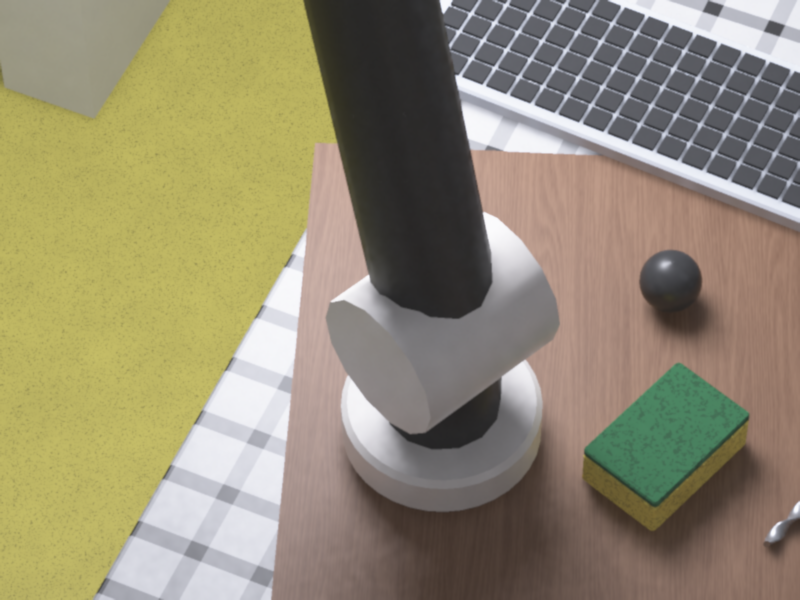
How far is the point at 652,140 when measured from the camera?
7.527ft

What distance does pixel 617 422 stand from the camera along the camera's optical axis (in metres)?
2.131

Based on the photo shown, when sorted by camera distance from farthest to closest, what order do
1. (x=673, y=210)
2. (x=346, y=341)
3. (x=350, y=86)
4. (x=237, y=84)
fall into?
(x=237, y=84), (x=673, y=210), (x=346, y=341), (x=350, y=86)

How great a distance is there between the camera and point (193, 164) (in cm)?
338.3

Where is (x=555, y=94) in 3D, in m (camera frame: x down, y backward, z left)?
(-0.146, -2.319, -0.110)

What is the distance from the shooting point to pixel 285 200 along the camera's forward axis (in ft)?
11.005

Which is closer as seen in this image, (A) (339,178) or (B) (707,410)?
(B) (707,410)

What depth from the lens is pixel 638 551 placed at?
2.114 m

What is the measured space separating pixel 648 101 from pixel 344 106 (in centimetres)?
45.3

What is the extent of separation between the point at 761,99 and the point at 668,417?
0.296 m

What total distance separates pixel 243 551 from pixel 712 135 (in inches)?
18.15

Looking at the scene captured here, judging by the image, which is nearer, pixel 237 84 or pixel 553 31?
pixel 553 31

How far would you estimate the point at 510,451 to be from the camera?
2118 millimetres

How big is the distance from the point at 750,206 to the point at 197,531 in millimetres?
455

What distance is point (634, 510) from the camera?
2.119m

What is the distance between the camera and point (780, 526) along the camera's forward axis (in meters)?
2.115

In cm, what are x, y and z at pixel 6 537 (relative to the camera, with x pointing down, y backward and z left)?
(22.6, -311.6, 37.4)
